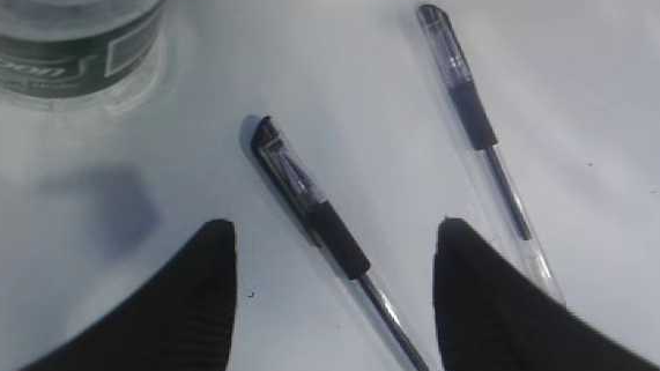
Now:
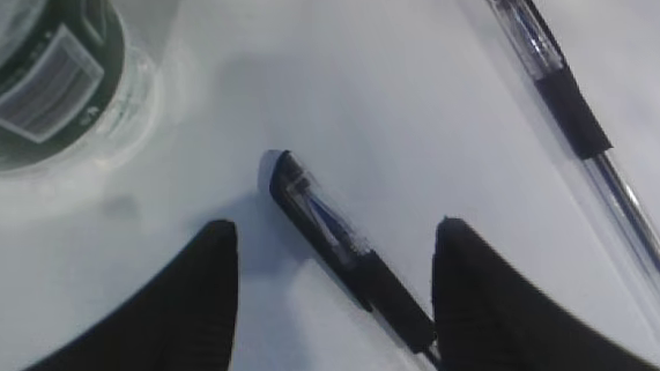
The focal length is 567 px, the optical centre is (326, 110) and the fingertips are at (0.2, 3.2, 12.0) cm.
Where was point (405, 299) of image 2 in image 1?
[348, 238]
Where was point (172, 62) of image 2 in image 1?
[175, 34]
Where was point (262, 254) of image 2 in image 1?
[239, 196]
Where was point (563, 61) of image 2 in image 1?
[470, 76]
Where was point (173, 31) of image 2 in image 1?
[178, 9]
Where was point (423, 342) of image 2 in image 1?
[358, 272]
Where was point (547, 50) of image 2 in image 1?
[460, 66]
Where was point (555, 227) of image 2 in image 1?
[455, 198]
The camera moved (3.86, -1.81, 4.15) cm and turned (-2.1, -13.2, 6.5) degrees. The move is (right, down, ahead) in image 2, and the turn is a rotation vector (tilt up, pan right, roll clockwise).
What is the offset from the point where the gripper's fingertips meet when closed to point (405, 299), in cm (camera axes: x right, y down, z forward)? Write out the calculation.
Same point in image 1: (348, 238)
Lens distortion: small
Corrected for the turn = (348, 238) rotated by (2.1, 13.2, -6.5) degrees = (495, 210)
Disparity in x = 495 - 405 = 90 px
Pixels from centre = 495 - 326 = 169 px
Depth = (focal length * move right - pixels from centre * move ahead) / disparity = (567 * 3.86 - 169 * 4.15) / 90 = (2188.62 - 701.35) / 90 = 1487.27 / 90 = 16.5 cm
Right of the camera = (x - centre x) * depth / focal length = (405 - 326) * 16.5 / 567 = 2.3 cm
Down from the camera = (y - centre y) * depth / focal length = (299 - 110) * 16.5 / 567 = 5.5 cm
From the fingertips = (right, down, depth) - fingertips = (2.3, 5.5, 16.5) - (0.2, 3.2, 12.0) = (2.1, 2.3, 4.5) cm
If I closed now, would that point be between the fingertips? no
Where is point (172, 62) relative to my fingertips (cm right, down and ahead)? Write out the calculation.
Same point in image 1: (175, 34)
Lens distortion: small
Corrected for the turn = (175, 34) rotated by (2.1, 13.2, -6.5) degrees = (300, 26)
Disparity in x = 300 - 172 = 128 px
Pixels from centre = 300 - 326 = -26 px
Depth = (focal length * move right - pixels from centre * move ahead) / disparity = (567 * 3.86 - (-26) * 4.15) / 128 = (2188.62 - (-107.9)) / 128 = 2296.52 / 128 = 17.9 cm
Right of the camera = (x - centre x) * depth / focal length = (172 - 326) * 17.9 / 567 = -4.9 cm
Down from the camera = (y - centre y) * depth / focal length = (62 - 110) * 17.9 / 567 = -1.5 cm
From the fingertips = (right, down, depth) - fingertips = (-4.9, -1.5, 17.9) - (0.2, 3.2, 12.0) = (-5.1, -4.7, 5.9) cm
If I closed now, would that point be between the fingertips? no
